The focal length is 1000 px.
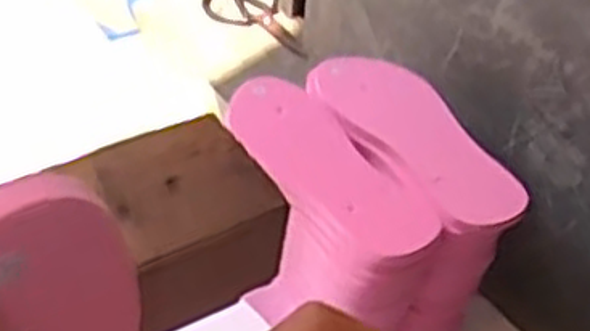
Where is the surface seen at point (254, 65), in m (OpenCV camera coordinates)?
(-0.049, -0.121, 1.194)

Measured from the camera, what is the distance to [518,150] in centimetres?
92.1

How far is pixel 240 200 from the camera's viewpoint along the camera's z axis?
12.85 inches

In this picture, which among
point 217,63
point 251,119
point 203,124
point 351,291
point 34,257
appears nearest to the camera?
point 34,257

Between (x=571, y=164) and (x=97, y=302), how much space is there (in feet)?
2.129

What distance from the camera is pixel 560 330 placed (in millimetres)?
944

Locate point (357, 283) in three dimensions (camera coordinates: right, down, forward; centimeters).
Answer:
(4.9, 9.2, 79.4)

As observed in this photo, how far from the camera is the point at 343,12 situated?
3.553 ft

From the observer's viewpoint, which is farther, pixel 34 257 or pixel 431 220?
pixel 431 220

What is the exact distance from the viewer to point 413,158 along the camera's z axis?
867mm

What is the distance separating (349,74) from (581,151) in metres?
0.221

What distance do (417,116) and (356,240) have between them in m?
0.160

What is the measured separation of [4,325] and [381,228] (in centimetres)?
55.6

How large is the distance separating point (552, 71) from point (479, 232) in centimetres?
15.4

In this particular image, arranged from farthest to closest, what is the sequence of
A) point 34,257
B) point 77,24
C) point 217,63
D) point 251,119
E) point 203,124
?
1. point 77,24
2. point 217,63
3. point 251,119
4. point 203,124
5. point 34,257

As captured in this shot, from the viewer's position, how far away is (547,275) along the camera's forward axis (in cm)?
93.9

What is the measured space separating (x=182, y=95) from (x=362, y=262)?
1.523ft

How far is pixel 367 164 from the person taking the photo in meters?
0.855

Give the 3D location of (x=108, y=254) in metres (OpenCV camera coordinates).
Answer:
(-0.052, 0.025, 0.278)

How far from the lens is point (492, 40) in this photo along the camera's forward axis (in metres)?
0.898

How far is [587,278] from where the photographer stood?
89.3 cm

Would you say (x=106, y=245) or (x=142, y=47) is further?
(x=142, y=47)

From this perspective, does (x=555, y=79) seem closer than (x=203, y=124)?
No
